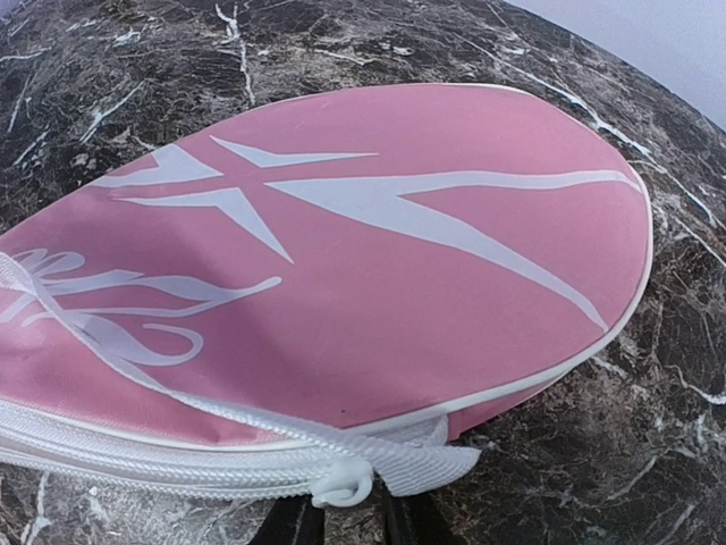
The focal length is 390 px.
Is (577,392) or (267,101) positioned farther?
(267,101)

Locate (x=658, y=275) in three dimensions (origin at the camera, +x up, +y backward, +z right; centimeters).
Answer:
(-0.1, -20.4, 20.4)

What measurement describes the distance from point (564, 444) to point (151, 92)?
35.6cm

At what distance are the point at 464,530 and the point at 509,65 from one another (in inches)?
12.95

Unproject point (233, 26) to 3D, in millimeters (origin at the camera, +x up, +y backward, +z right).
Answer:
(217, -284, -105)

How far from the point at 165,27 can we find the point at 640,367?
0.46 metres

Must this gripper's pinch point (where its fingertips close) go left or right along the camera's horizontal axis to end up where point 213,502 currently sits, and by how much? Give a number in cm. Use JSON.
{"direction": "left", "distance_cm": 6.4}

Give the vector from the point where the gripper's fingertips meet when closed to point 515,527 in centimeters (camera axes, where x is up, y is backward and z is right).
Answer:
(-7.0, -5.5, 7.8)

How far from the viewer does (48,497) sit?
13.9 centimetres

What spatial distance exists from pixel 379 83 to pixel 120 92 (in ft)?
0.67

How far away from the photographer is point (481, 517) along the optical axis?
5.94 inches

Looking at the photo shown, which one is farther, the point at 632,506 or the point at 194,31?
the point at 194,31

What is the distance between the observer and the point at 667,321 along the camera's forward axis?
191mm

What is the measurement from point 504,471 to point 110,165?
29.6 centimetres

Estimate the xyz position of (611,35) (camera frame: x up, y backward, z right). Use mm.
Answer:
(265, -311, 290)

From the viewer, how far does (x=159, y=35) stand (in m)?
0.28

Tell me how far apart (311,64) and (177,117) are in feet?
0.35

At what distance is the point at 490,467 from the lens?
16.1cm

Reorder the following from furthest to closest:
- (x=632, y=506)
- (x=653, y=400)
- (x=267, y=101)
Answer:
(x=267, y=101), (x=653, y=400), (x=632, y=506)

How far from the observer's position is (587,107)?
26.3cm

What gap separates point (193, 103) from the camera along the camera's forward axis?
0.24 m

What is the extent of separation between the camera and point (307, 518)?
6.5 centimetres

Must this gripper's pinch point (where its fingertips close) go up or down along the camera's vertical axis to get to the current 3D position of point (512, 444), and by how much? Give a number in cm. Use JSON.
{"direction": "down", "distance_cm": 3.1}

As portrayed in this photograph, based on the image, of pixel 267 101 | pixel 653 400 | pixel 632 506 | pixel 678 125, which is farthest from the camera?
pixel 678 125

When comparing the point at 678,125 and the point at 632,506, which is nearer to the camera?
the point at 632,506

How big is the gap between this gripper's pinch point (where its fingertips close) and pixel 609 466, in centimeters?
16.0

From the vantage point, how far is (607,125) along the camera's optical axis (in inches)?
10.09
